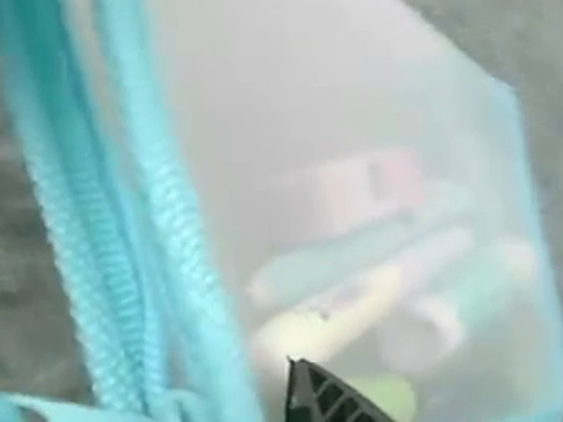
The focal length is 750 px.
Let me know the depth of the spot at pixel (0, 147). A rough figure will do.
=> 19 cm
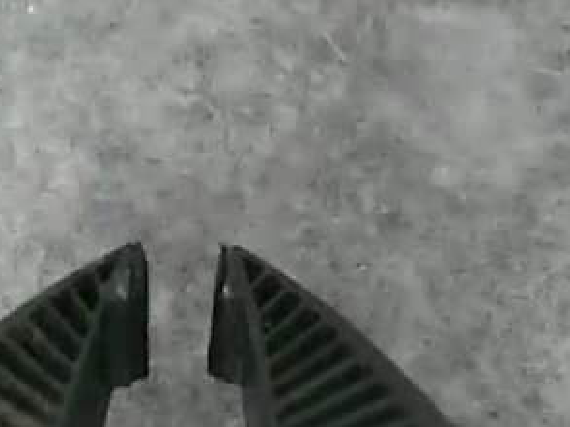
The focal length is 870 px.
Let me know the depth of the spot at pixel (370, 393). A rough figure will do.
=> 10 cm
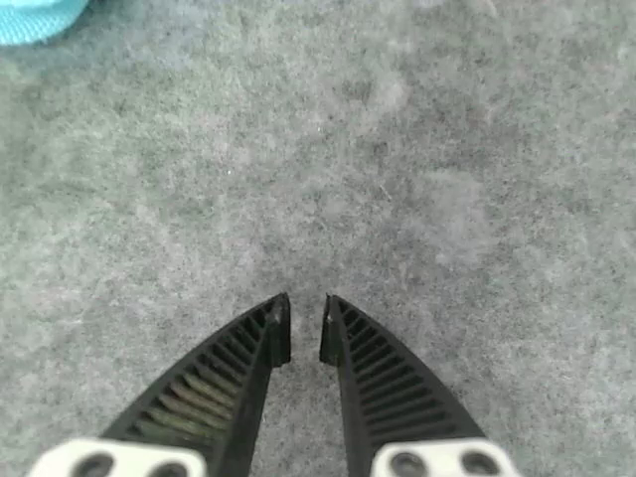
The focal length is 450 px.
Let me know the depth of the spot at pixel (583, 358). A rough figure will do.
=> 14 cm
